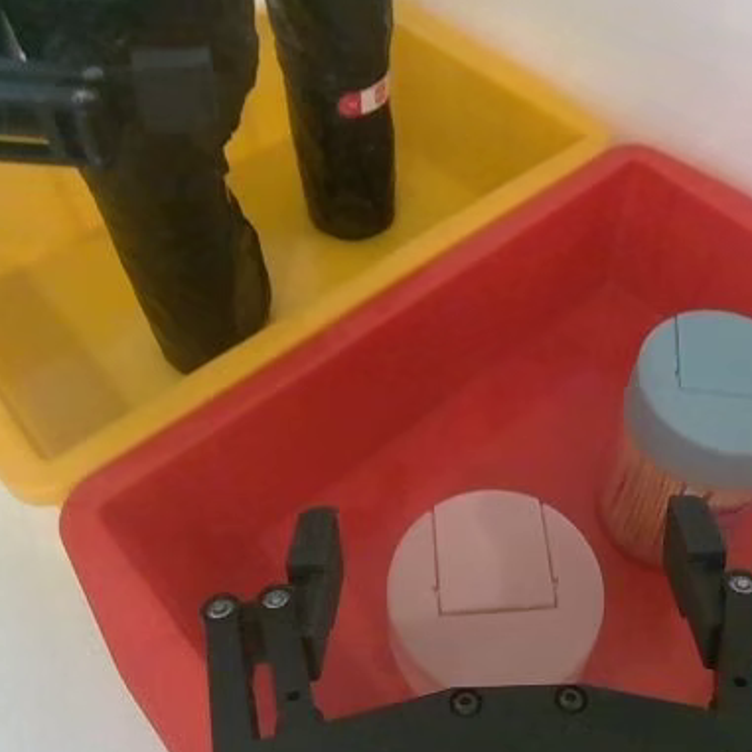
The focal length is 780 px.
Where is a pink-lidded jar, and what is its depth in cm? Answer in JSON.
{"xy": [490, 610], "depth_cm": 16.9}
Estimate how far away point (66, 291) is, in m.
0.323
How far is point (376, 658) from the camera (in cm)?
24.1
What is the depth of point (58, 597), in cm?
25.3
